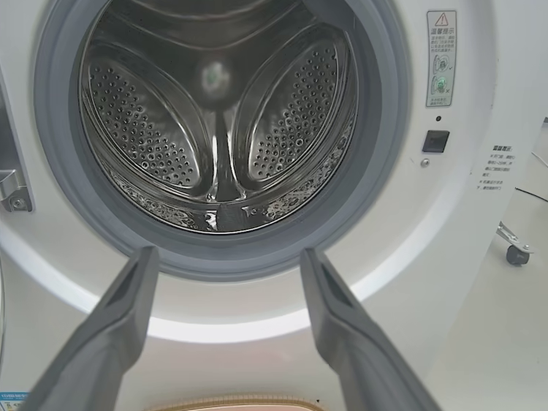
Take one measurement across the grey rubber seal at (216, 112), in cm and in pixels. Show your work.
Real size: about 28.8 cm
Edges: (34, 112), (408, 112)
Size in the image = 408 - 34 = 374 px
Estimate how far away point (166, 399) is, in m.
0.41
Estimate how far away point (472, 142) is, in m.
0.29
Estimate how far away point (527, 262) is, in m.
0.88
